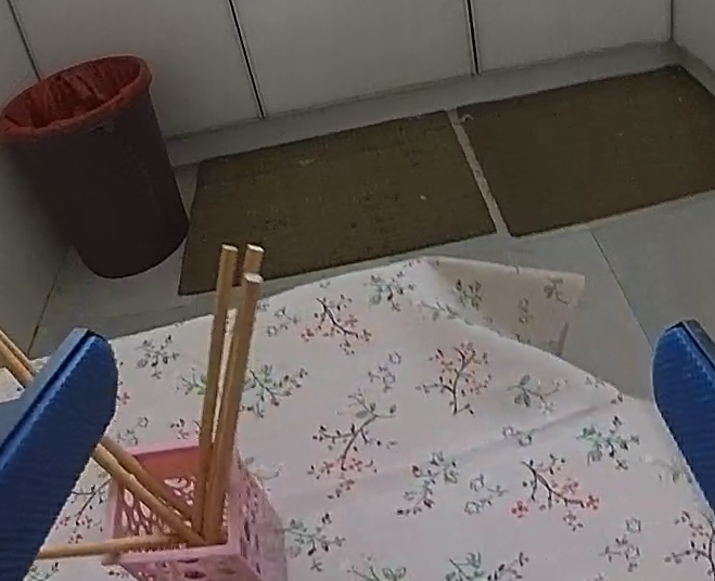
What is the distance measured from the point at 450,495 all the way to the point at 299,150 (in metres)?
0.938

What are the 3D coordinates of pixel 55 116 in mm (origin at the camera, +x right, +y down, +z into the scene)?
(-518, -275, 1032)

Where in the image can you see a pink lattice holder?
[204,540]

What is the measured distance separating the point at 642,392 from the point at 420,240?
0.419 meters

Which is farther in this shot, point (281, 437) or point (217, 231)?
point (217, 231)

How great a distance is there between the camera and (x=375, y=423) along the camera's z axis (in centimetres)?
47.3

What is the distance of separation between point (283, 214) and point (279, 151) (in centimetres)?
20.0

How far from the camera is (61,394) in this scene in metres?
0.097

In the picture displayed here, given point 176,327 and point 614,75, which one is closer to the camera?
point 176,327

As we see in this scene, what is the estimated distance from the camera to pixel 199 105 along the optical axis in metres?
1.175

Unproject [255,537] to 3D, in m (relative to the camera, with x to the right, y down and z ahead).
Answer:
(-0.058, 0.142, 0.361)

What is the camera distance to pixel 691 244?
0.878 m

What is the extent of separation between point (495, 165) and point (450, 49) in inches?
9.13

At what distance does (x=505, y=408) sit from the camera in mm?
461

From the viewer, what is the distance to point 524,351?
480 millimetres

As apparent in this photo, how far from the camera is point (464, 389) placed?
0.478 metres

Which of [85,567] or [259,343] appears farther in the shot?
[259,343]

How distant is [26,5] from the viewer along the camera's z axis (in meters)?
1.005
